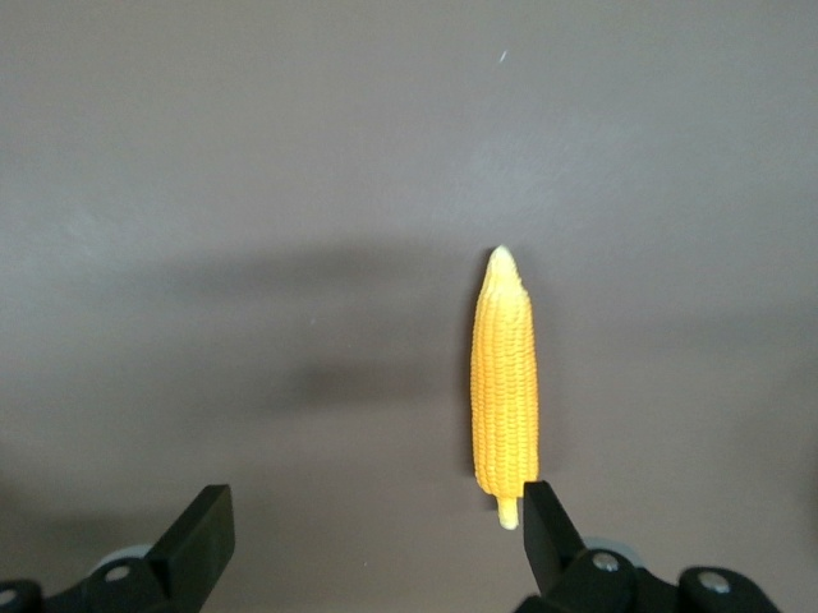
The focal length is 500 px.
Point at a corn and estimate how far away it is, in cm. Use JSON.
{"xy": [504, 360], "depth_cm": 33.8}
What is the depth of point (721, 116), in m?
0.343
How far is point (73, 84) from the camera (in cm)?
35.6
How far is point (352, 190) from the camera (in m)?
0.362
